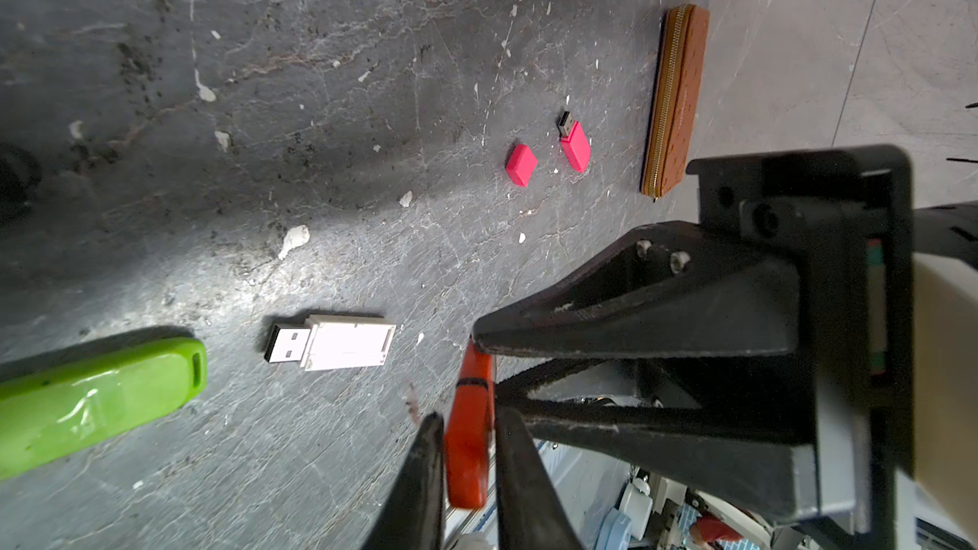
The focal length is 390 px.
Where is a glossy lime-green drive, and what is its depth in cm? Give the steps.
Pixel: (38, 417)
Edges: (75, 362), (97, 442)
Size in pixels = √((97 - 75)² + (442 - 362)²) = 83 px
True size ≈ 2.0 cm
Distance = focal length · true size / size in pixels = 390 · 2.0 / 83 = 9.4 cm
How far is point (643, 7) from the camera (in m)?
0.35
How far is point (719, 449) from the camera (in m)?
0.09
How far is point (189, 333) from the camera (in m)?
0.12
